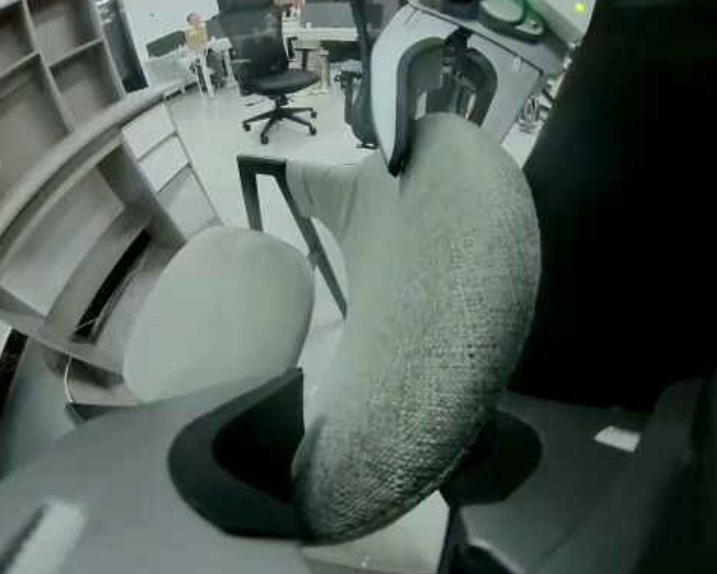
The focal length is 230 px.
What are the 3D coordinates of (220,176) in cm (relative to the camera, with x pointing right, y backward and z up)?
(-95.8, -131.3, 74.7)

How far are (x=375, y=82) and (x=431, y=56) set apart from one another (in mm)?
43

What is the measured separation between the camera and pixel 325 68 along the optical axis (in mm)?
2060

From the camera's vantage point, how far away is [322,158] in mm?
1444

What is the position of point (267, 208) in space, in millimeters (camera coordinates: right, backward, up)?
(-529, -1213, 450)

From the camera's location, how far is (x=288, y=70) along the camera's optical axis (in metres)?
1.34

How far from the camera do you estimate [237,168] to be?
4.457ft

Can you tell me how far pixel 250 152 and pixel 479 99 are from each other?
186.2 centimetres

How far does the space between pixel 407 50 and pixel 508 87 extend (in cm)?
6.6

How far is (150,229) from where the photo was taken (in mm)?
882

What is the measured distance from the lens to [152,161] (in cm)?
57.1

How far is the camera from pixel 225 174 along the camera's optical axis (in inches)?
52.16

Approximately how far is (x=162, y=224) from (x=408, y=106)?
1143 millimetres

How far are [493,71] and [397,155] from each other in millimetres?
82

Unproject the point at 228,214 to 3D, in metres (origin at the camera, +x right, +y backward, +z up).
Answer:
(-0.753, -1.159, 0.407)

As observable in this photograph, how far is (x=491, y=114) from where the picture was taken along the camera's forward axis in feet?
0.34

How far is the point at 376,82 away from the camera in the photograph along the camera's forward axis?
0.364 ft
